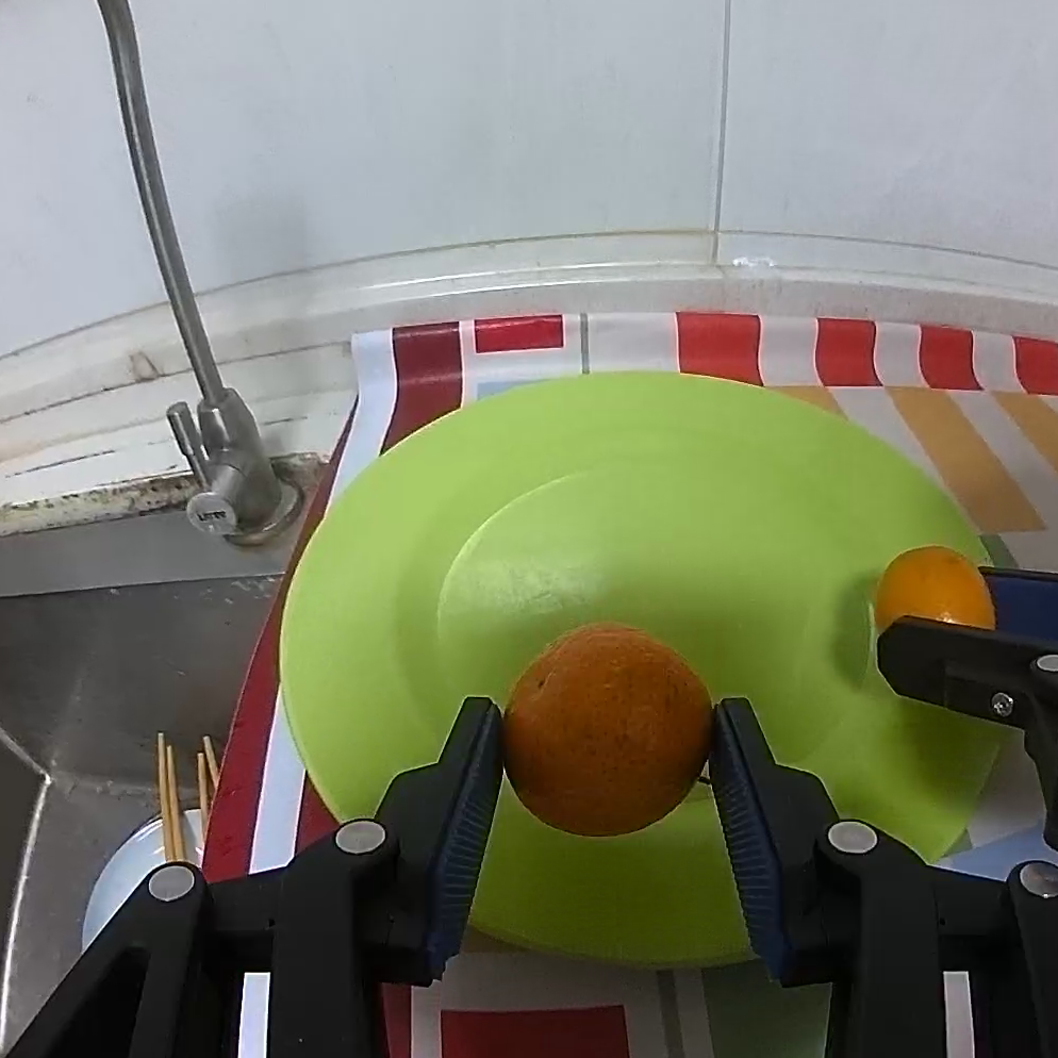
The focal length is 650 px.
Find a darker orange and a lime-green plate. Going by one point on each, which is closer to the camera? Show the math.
Darker orange: at (608, 746), depth ~ 10.1 cm
Lime-green plate: at (401, 572), depth ~ 19.8 cm
Comparison: 10.1 < 19.8
Closer to the camera: darker orange
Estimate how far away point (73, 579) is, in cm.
23.5
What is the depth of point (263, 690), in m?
0.181
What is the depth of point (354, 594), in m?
0.186
